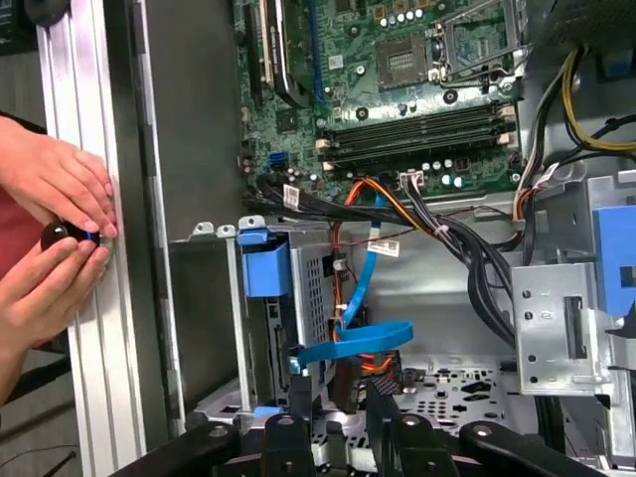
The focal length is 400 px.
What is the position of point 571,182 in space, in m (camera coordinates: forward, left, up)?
(0.186, -0.122, 0.029)

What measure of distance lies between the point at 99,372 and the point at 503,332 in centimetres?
48.1

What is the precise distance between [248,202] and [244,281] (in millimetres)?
129

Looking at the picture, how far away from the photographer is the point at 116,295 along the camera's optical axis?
480 mm

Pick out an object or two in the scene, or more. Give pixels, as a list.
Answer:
- blue ribbon cable (354,343)

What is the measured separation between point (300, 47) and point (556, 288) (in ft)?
0.855

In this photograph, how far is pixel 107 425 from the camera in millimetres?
493

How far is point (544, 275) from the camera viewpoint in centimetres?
18.0

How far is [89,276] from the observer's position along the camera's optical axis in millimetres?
447

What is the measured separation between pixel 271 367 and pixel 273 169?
0.658ft

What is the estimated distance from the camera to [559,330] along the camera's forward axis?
179 mm

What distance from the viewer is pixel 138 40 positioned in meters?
0.243

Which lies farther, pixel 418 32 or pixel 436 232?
pixel 418 32

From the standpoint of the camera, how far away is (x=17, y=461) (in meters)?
1.707

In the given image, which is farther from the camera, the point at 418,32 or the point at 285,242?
the point at 418,32

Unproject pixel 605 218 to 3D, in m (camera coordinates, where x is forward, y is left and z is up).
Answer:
(0.165, -0.123, 0.011)

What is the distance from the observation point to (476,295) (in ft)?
0.764

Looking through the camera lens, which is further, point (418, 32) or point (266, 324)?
point (418, 32)
